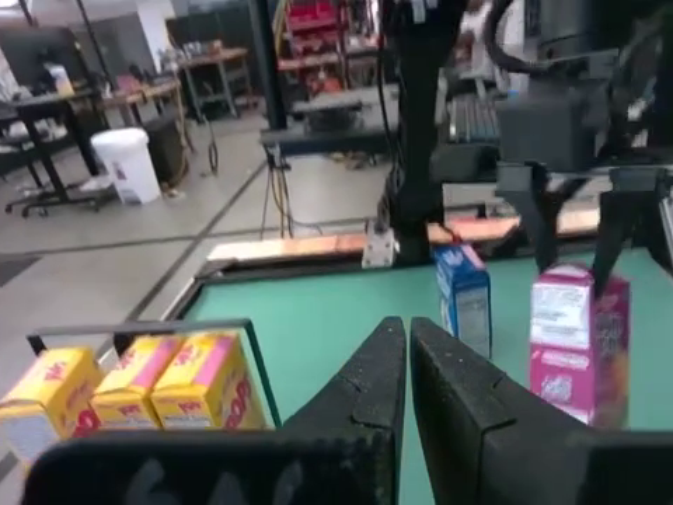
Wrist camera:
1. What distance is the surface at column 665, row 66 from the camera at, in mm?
It's roughly 553 mm from the lens.
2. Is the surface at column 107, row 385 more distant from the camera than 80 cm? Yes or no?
no
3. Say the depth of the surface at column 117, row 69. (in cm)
Looks like 496.4 cm.
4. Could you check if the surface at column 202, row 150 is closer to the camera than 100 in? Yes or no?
no
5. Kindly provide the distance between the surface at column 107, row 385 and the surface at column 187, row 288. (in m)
roughly 0.466 m
